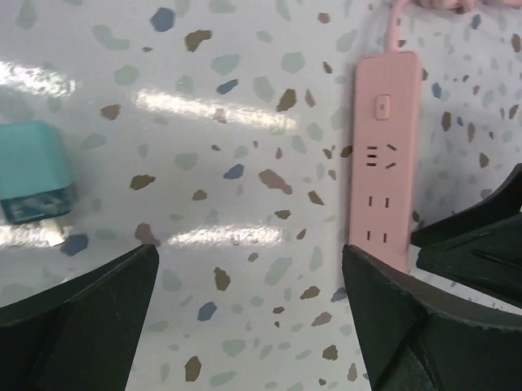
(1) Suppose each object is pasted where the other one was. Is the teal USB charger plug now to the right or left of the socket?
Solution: right
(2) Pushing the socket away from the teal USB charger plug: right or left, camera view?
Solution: right
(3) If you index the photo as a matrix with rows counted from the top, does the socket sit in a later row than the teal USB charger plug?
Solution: no
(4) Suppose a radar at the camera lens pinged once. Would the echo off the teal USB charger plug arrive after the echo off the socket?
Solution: no
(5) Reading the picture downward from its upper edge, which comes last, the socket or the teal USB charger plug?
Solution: the teal USB charger plug
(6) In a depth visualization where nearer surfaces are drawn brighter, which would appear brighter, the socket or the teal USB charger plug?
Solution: the teal USB charger plug
